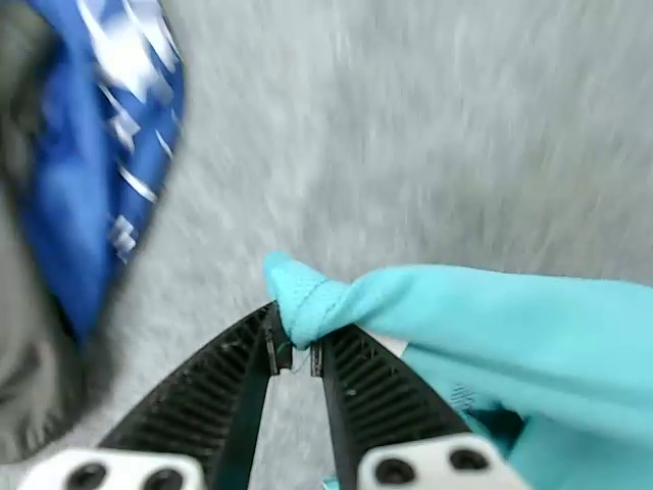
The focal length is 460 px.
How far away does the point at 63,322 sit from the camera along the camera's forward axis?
0.263m

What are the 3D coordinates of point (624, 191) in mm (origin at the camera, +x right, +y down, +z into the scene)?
(167, -26, 250)

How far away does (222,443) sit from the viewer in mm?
81

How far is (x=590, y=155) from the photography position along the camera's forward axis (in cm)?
25.1

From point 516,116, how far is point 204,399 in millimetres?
229

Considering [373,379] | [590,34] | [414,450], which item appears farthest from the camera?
[590,34]

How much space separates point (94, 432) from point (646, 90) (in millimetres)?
360

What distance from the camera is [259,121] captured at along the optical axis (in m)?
0.257

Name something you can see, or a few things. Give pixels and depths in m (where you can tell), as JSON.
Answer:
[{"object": "teal shirt", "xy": [448, 317]}, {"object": "blue patterned shirt", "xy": [93, 174], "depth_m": 0.259}]

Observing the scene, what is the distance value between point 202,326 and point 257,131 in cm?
11.3

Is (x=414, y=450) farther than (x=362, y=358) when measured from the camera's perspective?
No

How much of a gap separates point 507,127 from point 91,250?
238mm

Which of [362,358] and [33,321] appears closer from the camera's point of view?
[362,358]

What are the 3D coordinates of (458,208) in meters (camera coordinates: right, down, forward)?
(0.079, -0.017, 0.253)

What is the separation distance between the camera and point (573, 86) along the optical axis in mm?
251

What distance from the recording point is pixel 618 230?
0.250 m

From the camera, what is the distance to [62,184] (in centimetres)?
26.2

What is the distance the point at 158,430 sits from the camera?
3.30 inches
